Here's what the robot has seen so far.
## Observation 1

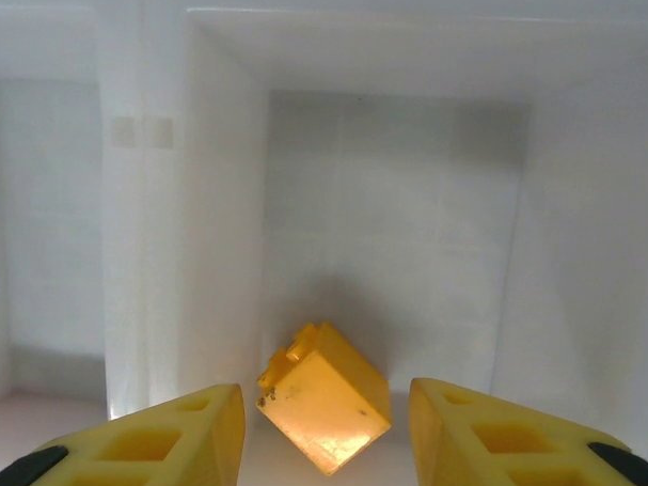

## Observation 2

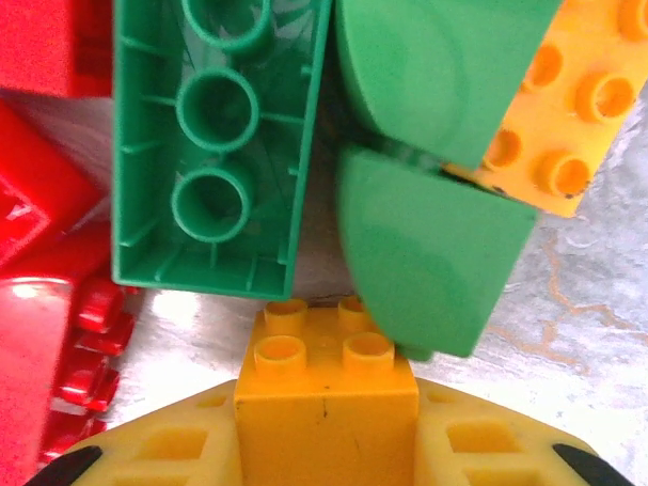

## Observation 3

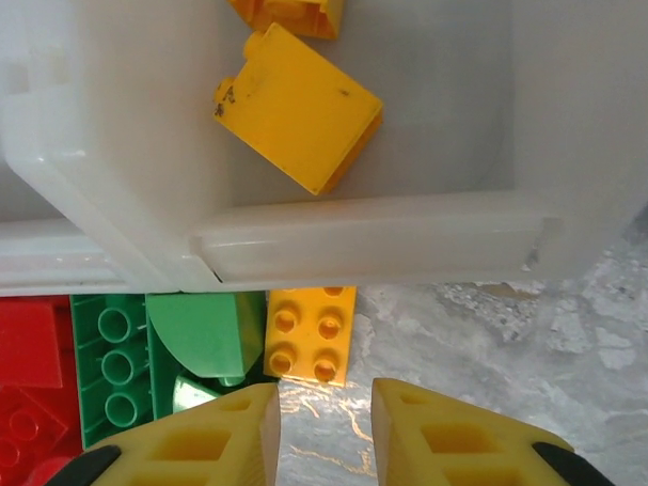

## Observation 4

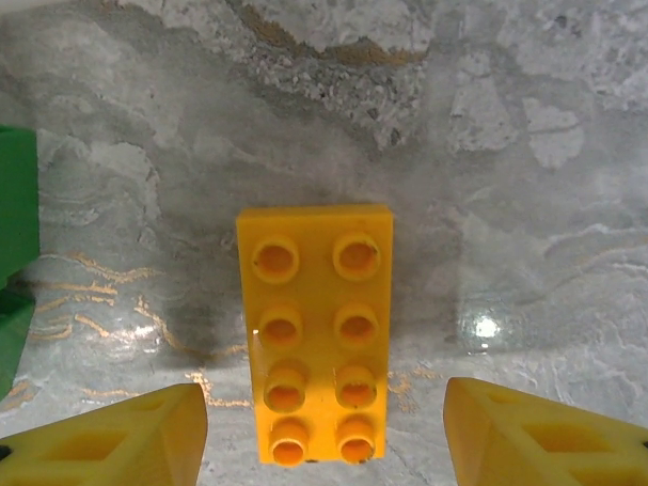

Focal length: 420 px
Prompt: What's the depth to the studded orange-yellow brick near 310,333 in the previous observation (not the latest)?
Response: 152 mm

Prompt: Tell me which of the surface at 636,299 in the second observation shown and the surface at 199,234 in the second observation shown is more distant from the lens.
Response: the surface at 636,299 in the second observation shown

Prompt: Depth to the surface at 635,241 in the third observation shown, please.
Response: 141 mm

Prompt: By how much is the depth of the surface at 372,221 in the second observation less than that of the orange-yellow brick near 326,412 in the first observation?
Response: 81 mm

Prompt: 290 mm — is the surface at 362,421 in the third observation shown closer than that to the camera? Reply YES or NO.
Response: YES

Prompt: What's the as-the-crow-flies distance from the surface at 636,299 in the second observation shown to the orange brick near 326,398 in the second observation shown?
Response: 93 mm

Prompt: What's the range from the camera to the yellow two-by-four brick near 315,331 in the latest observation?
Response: 91 mm

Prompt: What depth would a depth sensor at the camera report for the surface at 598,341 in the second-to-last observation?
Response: 148 mm

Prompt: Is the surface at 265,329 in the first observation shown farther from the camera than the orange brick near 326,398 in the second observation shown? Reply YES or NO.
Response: YES

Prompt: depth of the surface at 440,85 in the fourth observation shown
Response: 85 mm

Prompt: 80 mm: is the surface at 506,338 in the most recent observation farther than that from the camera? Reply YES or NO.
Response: YES

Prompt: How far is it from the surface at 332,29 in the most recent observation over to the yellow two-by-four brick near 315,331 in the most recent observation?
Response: 62 mm

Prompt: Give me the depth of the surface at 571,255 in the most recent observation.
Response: 99 mm

